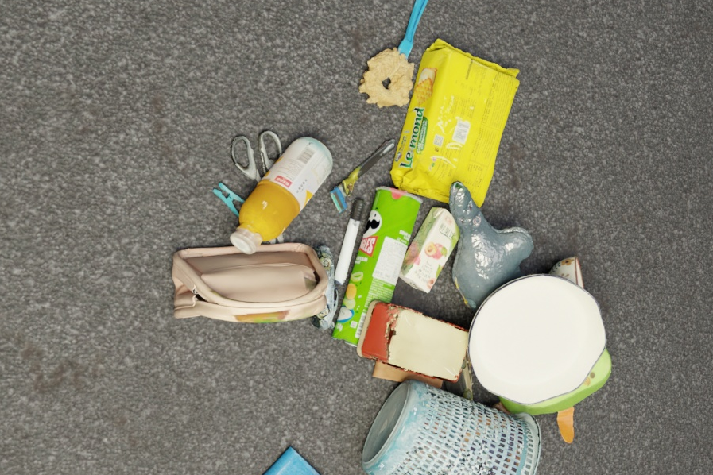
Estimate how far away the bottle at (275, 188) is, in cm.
98.4
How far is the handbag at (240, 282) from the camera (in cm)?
91.6
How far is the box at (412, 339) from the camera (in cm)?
104.5
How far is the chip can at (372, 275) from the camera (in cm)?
106.8
